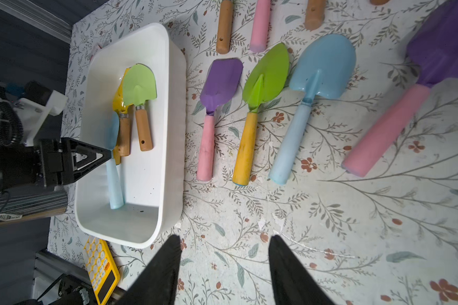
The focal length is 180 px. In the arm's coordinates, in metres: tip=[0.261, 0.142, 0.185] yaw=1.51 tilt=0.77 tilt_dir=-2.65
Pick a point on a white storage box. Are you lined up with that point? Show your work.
White storage box: pixel (151, 171)
Spot straight below the gripper: (283, 203)
Offset right in the picture ≈ -0.261 m
Offset up in the picture ≈ 0.043 m
Picture right, in the arm's axes = (cos(yaw), sin(yaw)) = (cos(1.51), sin(1.51)) = (0.061, 0.998)
Picture up, in the arm's axes = (-sin(yaw), cos(yaw)) = (-0.998, 0.061)
Move = offset right × picture right + offset up × picture up = -0.261 × (0.061, 0.998) + 0.043 × (-0.998, 0.061) = (-0.059, -0.258) m
Target = tip + move = (0.261, 0.142) + (-0.059, -0.258) = (0.202, -0.116) m
Length of the move = √((-0.059)² + (-0.258)²) = 0.265 m
Lined up (within 0.02 m)? 0.265 ≥ 0.02, so no
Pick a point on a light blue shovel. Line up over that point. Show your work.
Light blue shovel: pixel (327, 60)
Spot straight below the gripper: (283, 203)
Offset right in the picture ≈ 0.068 m
Offset up in the picture ≈ 0.174 m
Picture right, in the arm's axes = (cos(yaw), sin(yaw)) = (cos(1.51), sin(1.51)) = (0.061, 0.998)
Picture up, in the arm's axes = (-sin(yaw), cos(yaw)) = (-0.998, 0.061)
Move = offset right × picture right + offset up × picture up = 0.068 × (0.061, 0.998) + 0.174 × (-0.998, 0.061) = (-0.170, 0.078) m
Target = tip + move = (0.261, 0.142) + (-0.170, 0.078) = (0.091, 0.220) m
Length of the move = √((-0.170)² + 0.078²) = 0.187 m
Lined up before the move (within 0.02 m)? 0.187 ≥ 0.02, so no
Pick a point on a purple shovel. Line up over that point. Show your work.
Purple shovel: pixel (224, 73)
Spot straight below the gripper: (283, 203)
Offset right in the picture ≈ -0.083 m
Offset up in the picture ≈ 0.193 m
Picture right, in the arm's axes = (cos(yaw), sin(yaw)) = (cos(1.51), sin(1.51)) = (0.061, 0.998)
Picture up, in the arm's axes = (-sin(yaw), cos(yaw)) = (-0.998, 0.061)
Move = offset right × picture right + offset up × picture up = -0.083 × (0.061, 0.998) + 0.193 × (-0.998, 0.061) = (-0.198, -0.071) m
Target = tip + move = (0.261, 0.142) + (-0.198, -0.071) = (0.063, 0.071) m
Length of the move = √((-0.198)² + (-0.071)²) = 0.210 m
Lined up before the move (within 0.02 m)? 0.210 ≥ 0.02, so no
